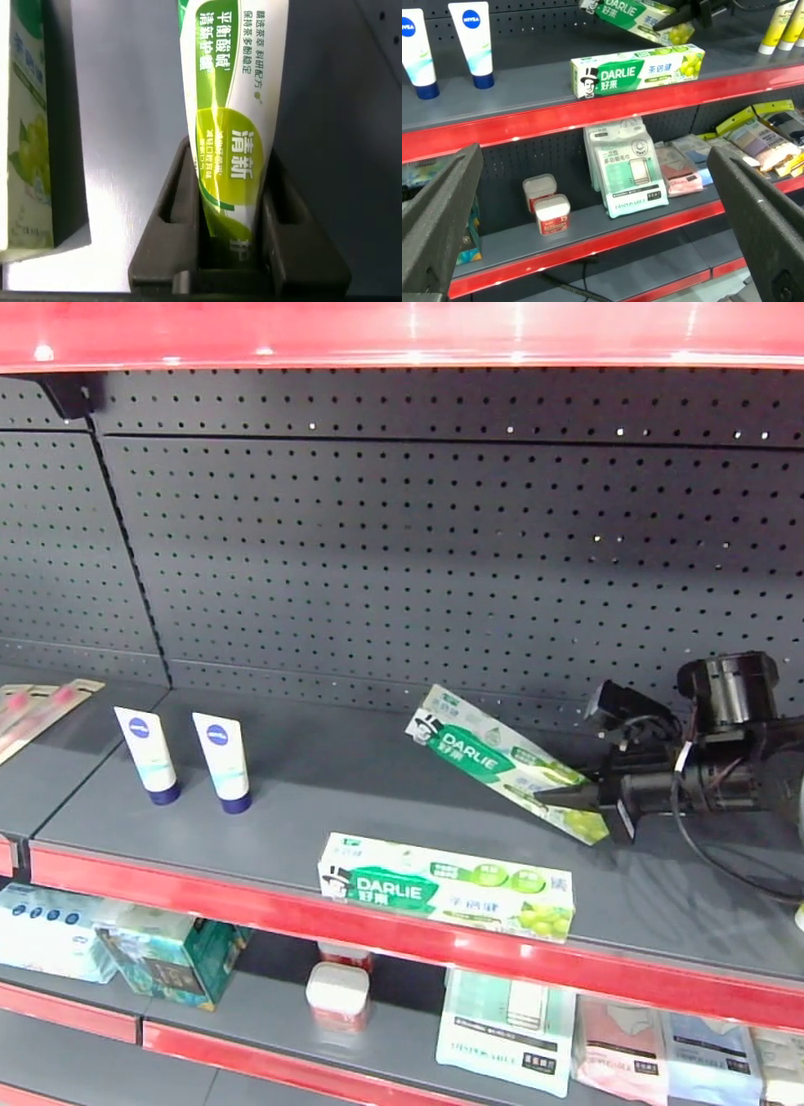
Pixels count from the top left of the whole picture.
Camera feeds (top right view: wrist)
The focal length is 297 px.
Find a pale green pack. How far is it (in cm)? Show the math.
Location: (624, 168)
Edges: (618, 131), (638, 210)
Span in pixels = √((638 - 618)² + (210 - 131)²) = 81 px
Actual span ≈ 22.7 cm
Distance from the camera = focal length · actual span / span in pixels = 297 · 22.7 / 81 = 83.2 cm
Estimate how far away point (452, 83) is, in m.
0.507
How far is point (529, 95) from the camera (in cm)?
47.3
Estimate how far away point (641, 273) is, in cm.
111.8
